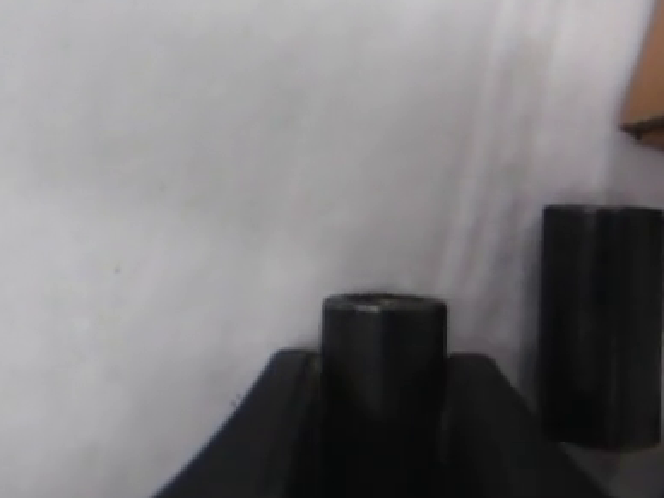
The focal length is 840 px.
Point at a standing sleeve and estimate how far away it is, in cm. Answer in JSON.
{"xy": [603, 324], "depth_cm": 11.8}
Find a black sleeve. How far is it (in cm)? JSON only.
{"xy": [384, 413], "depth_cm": 10.9}
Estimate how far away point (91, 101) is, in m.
0.119
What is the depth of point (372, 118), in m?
0.127
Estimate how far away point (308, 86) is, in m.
0.125
